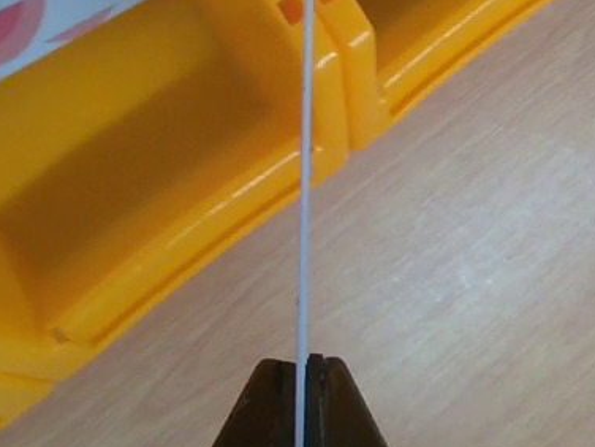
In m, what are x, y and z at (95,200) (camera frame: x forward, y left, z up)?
(0.219, 0.071, 0.008)

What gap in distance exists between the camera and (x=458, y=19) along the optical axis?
202 millimetres

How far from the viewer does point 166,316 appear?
241 millimetres

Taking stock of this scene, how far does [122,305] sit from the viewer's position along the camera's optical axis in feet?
0.647

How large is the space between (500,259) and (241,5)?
174 millimetres

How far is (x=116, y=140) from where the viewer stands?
21.8 centimetres

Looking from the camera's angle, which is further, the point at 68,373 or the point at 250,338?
the point at 250,338

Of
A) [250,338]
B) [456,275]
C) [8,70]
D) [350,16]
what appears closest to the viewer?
[350,16]

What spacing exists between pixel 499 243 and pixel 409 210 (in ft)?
0.160

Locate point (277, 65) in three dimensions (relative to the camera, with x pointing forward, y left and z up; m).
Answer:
(0.175, 0.006, 0.045)

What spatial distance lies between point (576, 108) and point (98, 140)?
20.7cm

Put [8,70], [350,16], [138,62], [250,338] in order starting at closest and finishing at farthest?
[350,16]
[8,70]
[138,62]
[250,338]

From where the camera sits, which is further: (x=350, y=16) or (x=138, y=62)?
(x=138, y=62)

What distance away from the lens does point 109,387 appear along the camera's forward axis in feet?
0.787

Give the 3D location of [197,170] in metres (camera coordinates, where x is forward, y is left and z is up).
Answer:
(0.208, 0.034, 0.018)

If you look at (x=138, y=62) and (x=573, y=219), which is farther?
(x=573, y=219)

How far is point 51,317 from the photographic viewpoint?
0.606 feet

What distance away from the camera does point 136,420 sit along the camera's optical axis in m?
0.246

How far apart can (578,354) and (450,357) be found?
0.071 metres

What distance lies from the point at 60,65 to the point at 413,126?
0.453 ft

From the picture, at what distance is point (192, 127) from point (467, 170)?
0.120 metres

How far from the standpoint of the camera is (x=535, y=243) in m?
0.285

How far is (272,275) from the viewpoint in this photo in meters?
0.250
